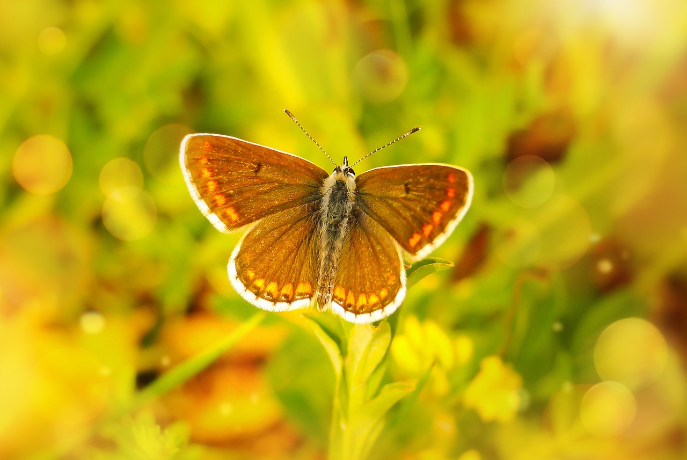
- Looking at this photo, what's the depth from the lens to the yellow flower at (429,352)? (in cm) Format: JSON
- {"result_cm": 8.3}
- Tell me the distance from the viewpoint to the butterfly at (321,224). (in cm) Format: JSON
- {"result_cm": 7.8}
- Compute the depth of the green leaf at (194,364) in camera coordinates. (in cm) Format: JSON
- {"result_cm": 9.0}
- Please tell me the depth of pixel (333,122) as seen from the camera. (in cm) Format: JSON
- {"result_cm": 9.5}
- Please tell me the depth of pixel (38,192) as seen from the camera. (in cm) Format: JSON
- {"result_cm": 10.3}
